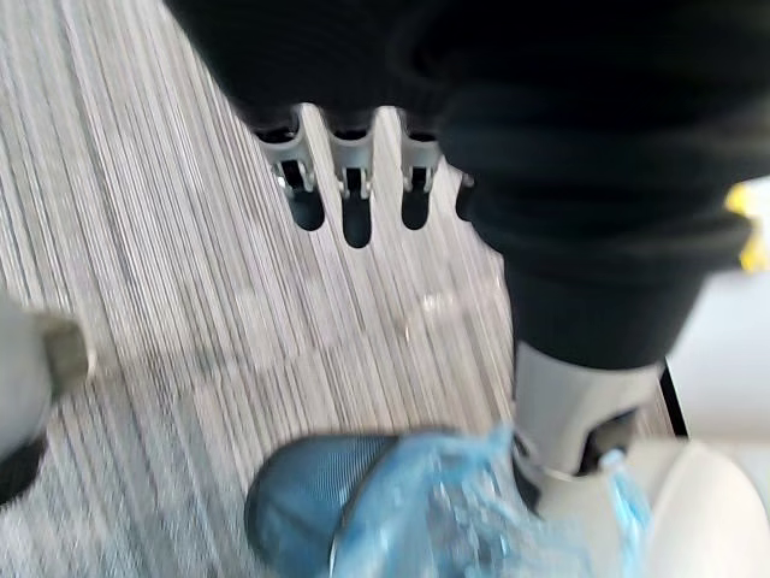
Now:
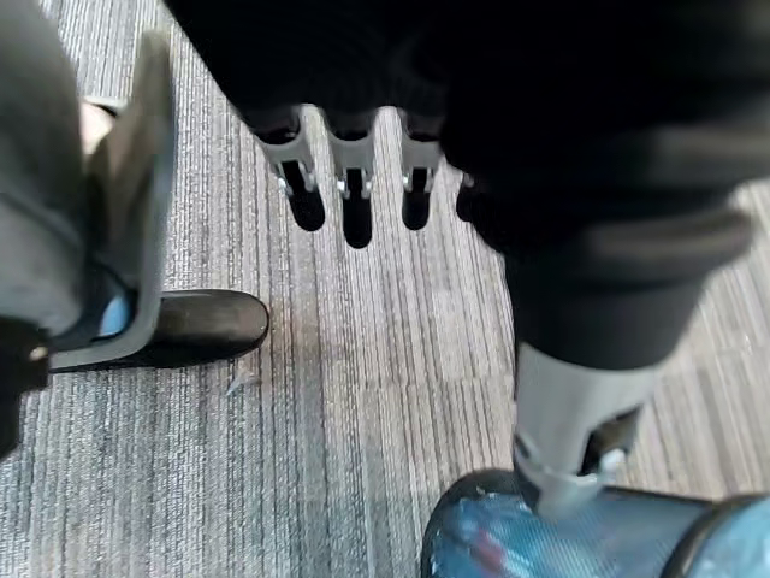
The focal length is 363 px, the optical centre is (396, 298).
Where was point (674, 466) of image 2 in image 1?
[448, 384]
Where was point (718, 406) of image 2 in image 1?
[480, 333]
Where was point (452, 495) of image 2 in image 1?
[274, 458]
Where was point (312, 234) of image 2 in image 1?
[89, 260]
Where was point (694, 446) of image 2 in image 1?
[463, 366]
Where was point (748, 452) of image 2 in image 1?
[501, 360]
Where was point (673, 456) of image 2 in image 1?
[447, 378]
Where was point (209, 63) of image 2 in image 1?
on the gripper
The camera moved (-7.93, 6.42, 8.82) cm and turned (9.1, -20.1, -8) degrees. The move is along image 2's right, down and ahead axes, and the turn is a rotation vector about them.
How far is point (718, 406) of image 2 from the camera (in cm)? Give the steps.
Same point in image 1: (480, 333)
Lens distortion: small
Without the rotation = (480, 333) rotated by (-9.1, 20.1, 8) degrees = (627, 428)
Shift in x = 627 - 718 = -91 px
Pixels from centre = 627 - 396 = 231 px
Depth = (focal length * move right - pixels from centre * move ahead) / shift = (363 * (-7.93) - 231 * 8.82) / (-91) = (-2878.59 - 2037.42) / (-91) = -4916.01 / (-91) = 54.0 cm
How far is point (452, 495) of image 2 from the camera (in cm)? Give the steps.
Same point in image 1: (274, 458)
Lens distortion: small
Without the rotation = (274, 458) rotated by (-9.1, 20.1, 8) degrees = (376, 509)
Shift in x = 376 - 452 = -76 px
Pixels from centre = 376 - 396 = -20 px
Depth = (focal length * move right - pixels from centre * move ahead) / shift = (363 * (-7.93) - (-20) * 8.82) / (-76) = (-2878.59 - (-176.4)) / (-76) = -2702.19 / (-76) = 35.6 cm
